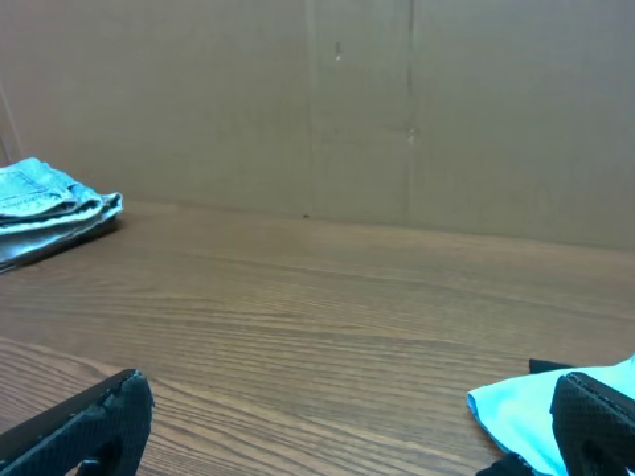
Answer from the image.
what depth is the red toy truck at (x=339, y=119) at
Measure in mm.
I can't find the red toy truck in this picture.
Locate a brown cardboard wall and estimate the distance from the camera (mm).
(x=461, y=107), 551 mm
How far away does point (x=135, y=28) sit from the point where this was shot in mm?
Somewhere near 699 mm.
